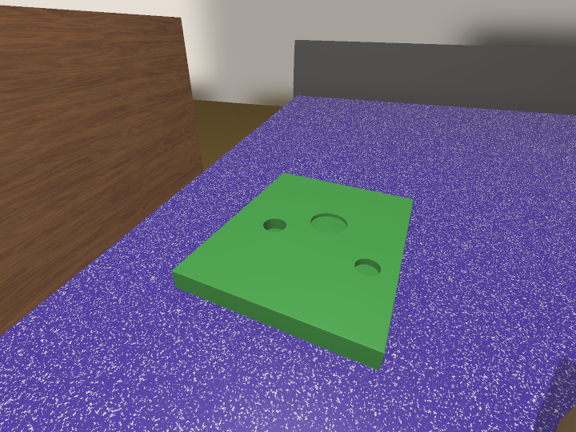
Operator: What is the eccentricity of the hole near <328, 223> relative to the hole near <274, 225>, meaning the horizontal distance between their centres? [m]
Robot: 0.05
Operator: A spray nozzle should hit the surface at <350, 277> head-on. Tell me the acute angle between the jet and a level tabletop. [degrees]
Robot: 90
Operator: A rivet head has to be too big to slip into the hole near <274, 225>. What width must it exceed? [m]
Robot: 0.02
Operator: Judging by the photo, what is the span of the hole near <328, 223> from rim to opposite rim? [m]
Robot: 0.03
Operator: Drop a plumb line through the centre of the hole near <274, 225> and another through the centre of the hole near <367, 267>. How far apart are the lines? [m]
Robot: 0.09
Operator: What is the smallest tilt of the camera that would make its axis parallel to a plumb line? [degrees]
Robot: 57
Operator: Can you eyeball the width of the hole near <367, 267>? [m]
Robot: 0.02
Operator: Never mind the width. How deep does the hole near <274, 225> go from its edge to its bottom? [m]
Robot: 0.01
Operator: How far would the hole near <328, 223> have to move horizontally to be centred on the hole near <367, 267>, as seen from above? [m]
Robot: 0.06
